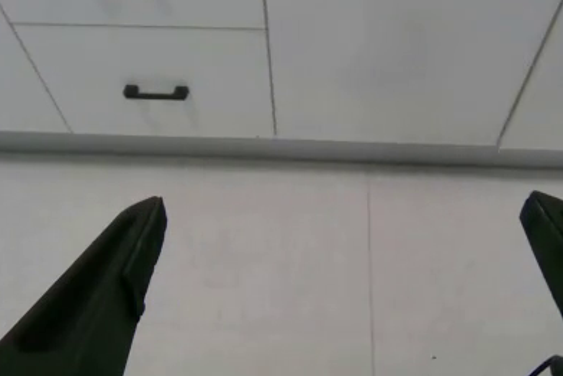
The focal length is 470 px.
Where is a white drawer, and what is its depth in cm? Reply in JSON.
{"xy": [92, 59], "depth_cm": 67.0}
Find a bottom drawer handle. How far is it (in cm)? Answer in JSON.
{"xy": [131, 90], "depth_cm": 69.7}
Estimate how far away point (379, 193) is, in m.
0.872
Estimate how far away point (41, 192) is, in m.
0.855
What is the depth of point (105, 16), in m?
0.619
